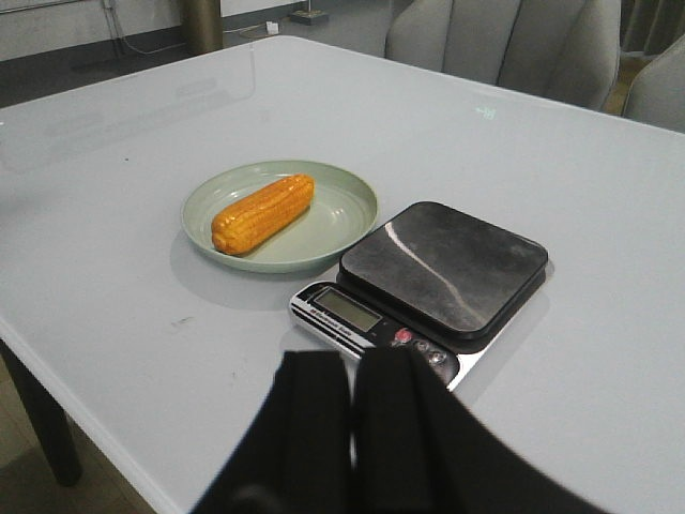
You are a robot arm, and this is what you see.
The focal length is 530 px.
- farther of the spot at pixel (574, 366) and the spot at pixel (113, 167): the spot at pixel (113, 167)
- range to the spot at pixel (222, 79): 0.925 m
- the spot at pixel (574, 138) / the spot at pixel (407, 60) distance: 0.576 m
